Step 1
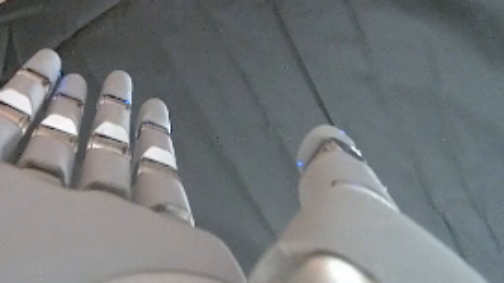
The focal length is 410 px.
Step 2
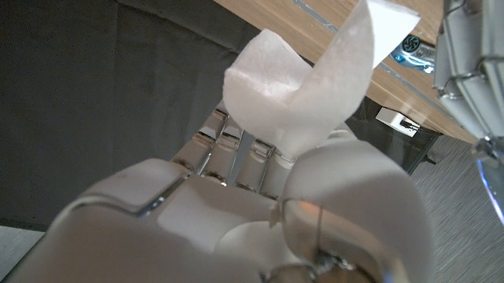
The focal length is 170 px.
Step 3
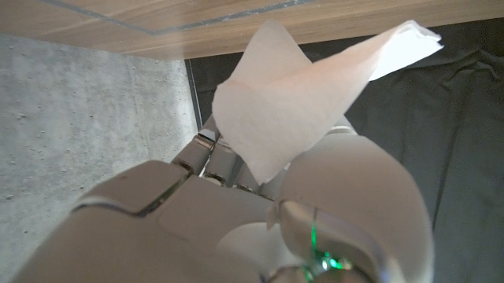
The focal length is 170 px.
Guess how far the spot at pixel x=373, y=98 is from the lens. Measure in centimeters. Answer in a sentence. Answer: By my estimate, the spot at pixel x=373, y=98 is 44.2 cm from the camera.
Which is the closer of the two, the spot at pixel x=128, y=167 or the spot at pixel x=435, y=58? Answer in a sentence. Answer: Looking at the spot at pixel x=128, y=167 and the spot at pixel x=435, y=58, the camera sits closer to the spot at pixel x=435, y=58.
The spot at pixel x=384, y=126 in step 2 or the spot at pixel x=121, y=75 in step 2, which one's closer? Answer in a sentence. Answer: From the camera's viewpoint, the closer of the spot at pixel x=121, y=75 in step 2 and the spot at pixel x=384, y=126 in step 2 is the spot at pixel x=121, y=75 in step 2.
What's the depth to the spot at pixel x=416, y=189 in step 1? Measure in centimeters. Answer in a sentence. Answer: The camera sees the spot at pixel x=416, y=189 in step 1 at a depth of 77.7 cm.
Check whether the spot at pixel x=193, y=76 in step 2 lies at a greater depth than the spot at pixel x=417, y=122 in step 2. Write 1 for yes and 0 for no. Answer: 0
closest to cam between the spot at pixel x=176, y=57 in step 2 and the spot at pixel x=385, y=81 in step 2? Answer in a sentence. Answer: In the comparison between the spot at pixel x=176, y=57 in step 2 and the spot at pixel x=385, y=81 in step 2, the closer to the camera is the spot at pixel x=385, y=81 in step 2.
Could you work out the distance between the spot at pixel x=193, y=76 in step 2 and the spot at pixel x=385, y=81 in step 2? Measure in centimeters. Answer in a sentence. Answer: The spot at pixel x=193, y=76 in step 2 and the spot at pixel x=385, y=81 in step 2 sit about 46.7 cm from each other.
